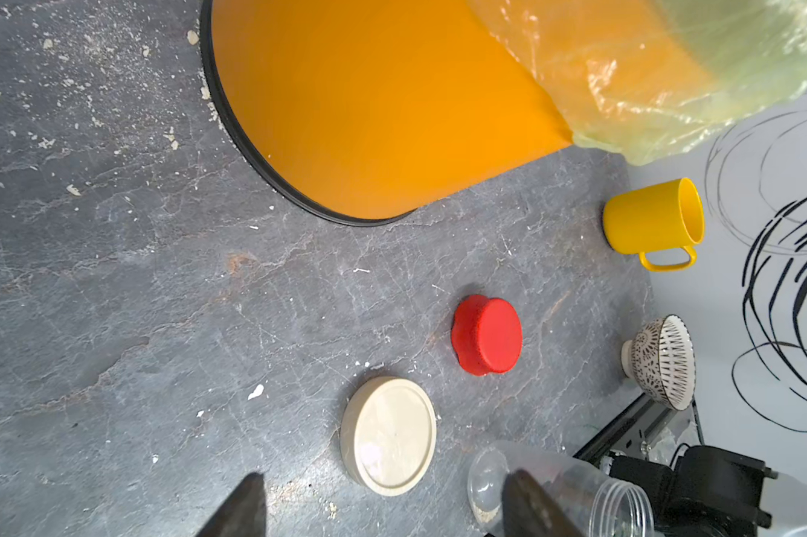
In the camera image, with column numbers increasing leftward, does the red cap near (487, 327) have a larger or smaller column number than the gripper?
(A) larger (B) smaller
(B) smaller
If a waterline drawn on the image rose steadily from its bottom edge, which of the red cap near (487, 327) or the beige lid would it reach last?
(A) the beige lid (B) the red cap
(B) the red cap
